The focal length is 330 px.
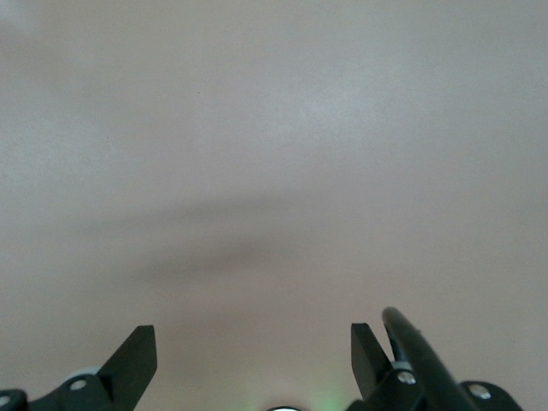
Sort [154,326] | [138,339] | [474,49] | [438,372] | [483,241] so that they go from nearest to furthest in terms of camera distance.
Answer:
[438,372] < [138,339] < [474,49] < [483,241] < [154,326]

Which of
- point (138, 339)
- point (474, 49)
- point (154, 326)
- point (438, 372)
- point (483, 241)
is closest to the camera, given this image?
point (438, 372)

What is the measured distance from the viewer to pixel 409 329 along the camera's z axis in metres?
0.130

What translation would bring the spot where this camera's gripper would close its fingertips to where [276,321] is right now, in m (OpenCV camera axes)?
(0.011, 0.175, 0.513)

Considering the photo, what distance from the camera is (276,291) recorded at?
2.184 feet

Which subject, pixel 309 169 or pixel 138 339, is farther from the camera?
pixel 309 169

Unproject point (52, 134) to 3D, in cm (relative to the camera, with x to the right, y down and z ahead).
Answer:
(-42.3, -13.6, 62.1)

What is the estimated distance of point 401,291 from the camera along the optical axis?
26.03 inches

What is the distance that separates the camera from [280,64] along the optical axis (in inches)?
23.30

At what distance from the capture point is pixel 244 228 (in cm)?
64.4

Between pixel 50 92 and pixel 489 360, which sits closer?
pixel 50 92

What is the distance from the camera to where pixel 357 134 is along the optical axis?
61.0 cm

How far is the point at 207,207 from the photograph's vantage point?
0.638 meters

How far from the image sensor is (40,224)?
651 mm

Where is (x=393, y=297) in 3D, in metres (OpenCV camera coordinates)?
(0.236, 0.182, 0.664)

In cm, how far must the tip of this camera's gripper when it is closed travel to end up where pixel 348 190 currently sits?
49.6

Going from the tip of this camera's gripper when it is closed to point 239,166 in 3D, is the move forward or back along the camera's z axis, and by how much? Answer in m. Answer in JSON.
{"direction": "forward", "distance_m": 0.460}

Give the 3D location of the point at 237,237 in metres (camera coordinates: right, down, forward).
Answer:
(-0.075, 0.060, 0.647)

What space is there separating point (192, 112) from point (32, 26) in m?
0.320

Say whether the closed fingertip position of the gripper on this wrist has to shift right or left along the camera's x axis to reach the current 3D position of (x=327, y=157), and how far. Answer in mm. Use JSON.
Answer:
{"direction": "right", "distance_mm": 107}

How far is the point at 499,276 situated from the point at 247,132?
0.570m

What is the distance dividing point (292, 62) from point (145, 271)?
1.616ft

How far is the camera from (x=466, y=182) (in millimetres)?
621

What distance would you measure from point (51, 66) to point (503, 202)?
2.887ft

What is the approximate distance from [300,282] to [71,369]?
52.8 centimetres

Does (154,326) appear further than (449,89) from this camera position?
Yes

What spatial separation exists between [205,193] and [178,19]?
12.31 inches
